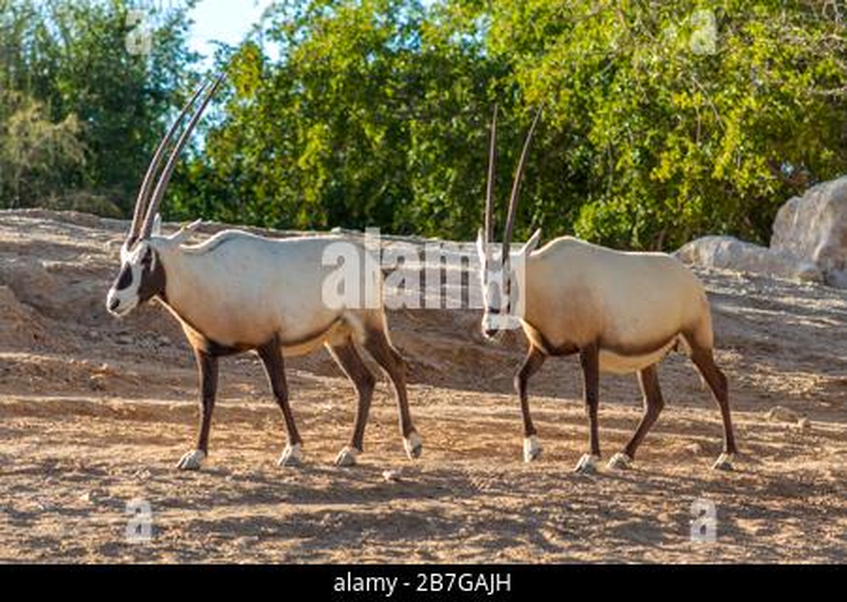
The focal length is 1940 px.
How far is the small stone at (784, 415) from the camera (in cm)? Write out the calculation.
Endpoints: (765, 415), (799, 417)
True size ≈ 22.7 cm
Size in the image = √((799 - 765)² + (417 - 415)²) = 34 px
Distance from the camera = focal length · true size / size in the image = 1940 · 22.7 / 34 = 1295.2 cm
